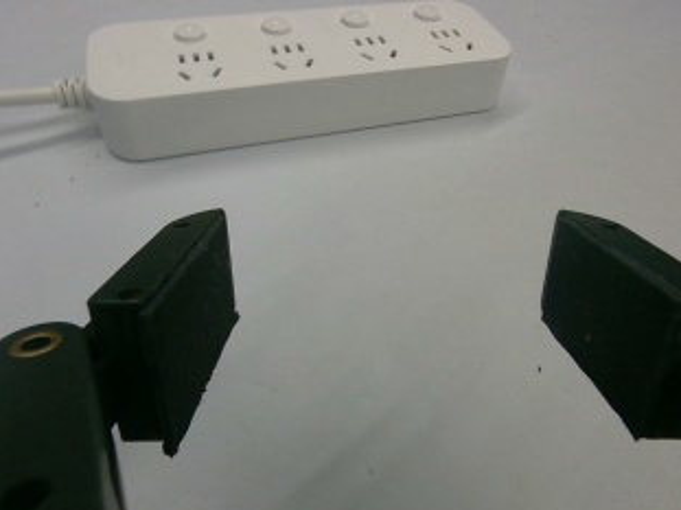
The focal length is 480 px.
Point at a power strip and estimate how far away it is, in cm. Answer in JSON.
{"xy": [215, 82], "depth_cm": 20.5}
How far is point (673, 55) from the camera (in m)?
0.323
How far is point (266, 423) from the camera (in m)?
0.147
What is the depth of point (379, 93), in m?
0.227
